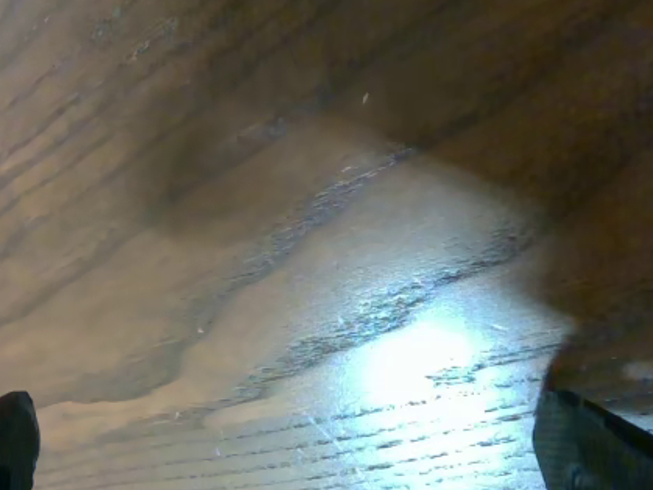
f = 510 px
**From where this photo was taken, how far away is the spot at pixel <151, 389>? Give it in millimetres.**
140 mm

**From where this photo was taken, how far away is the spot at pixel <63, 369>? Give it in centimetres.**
15.1 cm

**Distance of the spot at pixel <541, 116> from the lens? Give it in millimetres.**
86 mm

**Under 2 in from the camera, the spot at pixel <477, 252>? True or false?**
False

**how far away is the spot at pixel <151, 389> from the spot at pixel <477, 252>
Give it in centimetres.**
9.7 cm

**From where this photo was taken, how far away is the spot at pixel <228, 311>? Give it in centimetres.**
12.1 cm

